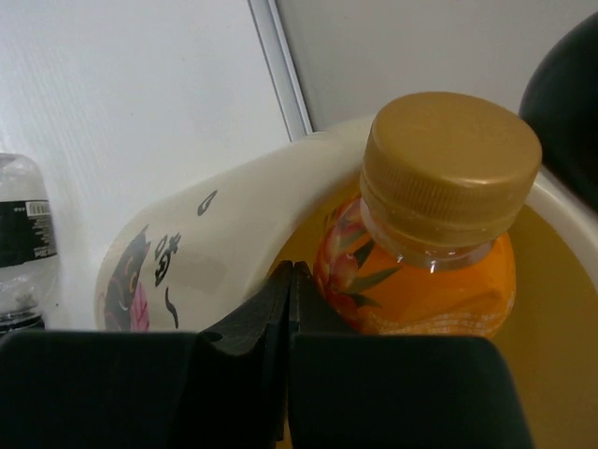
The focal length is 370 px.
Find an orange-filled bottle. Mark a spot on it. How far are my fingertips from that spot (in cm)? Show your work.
Where the fingertips would meet: pixel (292, 269), depth ≈ 14.9 cm
Orange-filled bottle: pixel (414, 259), depth ≈ 9.4 cm
Forward = object depth − fingertip depth = 9.4 − 14.9 = -5.5 cm
Right of the fingertips ≈ 3.3 cm
Down from the fingertips ≈ -0.9 cm
Total distance = √(forward² + right² + down²) = √((-5.5)² + 3.3² + (-0.9)²) = 6.5 cm
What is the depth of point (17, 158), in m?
0.26
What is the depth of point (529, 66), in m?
0.29
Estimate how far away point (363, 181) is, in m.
0.09
